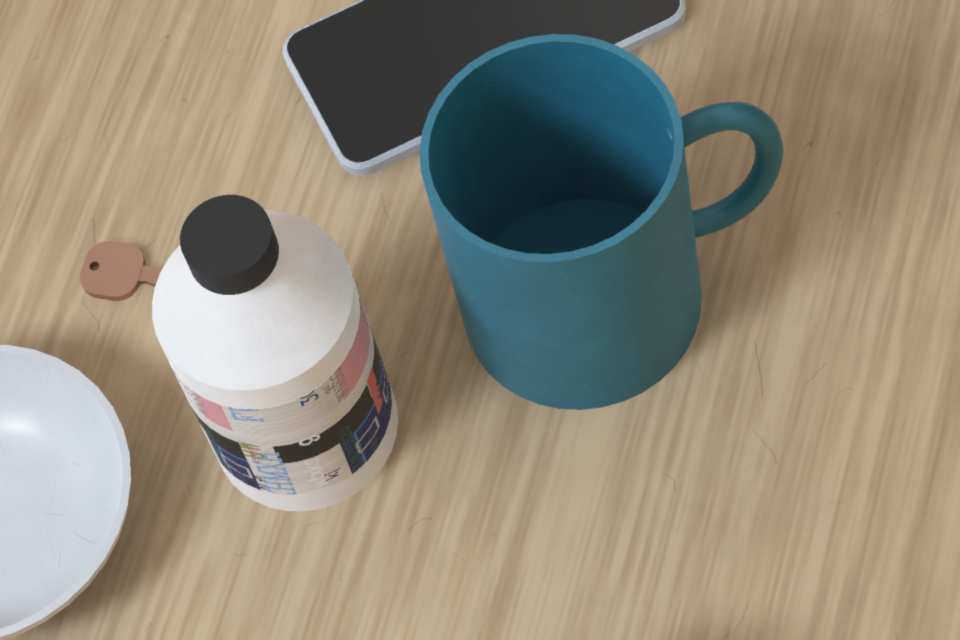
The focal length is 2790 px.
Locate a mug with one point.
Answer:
(569,185)

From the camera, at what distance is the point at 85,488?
1.013m

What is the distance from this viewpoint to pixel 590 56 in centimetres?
95.6

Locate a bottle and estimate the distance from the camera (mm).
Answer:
(275, 354), 913 mm

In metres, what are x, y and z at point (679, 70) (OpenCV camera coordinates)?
(0.077, -0.096, 1.072)

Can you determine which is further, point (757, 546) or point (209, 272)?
point (757, 546)

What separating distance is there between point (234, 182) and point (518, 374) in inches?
5.94

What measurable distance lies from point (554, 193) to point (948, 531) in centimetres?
19.4

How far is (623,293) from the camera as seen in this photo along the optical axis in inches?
37.10

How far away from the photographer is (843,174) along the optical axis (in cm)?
104.2

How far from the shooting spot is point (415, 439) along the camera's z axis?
1.013m

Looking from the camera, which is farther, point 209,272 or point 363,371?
point 363,371

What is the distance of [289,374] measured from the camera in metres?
0.917

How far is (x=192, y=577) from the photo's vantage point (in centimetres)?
99.9

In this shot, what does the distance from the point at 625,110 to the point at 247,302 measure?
0.527 ft

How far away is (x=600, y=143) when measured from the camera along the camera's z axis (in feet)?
3.305

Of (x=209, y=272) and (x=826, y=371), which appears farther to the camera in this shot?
(x=826, y=371)

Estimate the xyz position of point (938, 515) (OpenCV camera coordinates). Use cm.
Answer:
(16.0, 6.8, 97.4)

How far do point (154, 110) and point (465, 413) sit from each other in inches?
7.32
